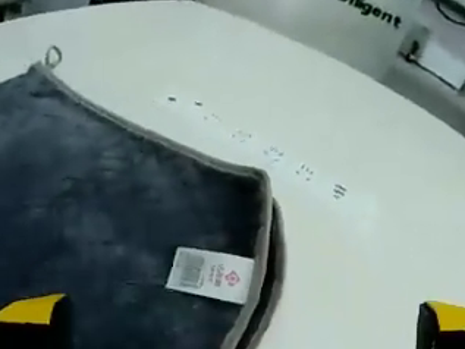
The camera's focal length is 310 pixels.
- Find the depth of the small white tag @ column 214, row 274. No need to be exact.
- It's 19 centimetres away.
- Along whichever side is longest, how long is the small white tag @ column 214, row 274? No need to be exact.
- Roughly 5 centimetres.
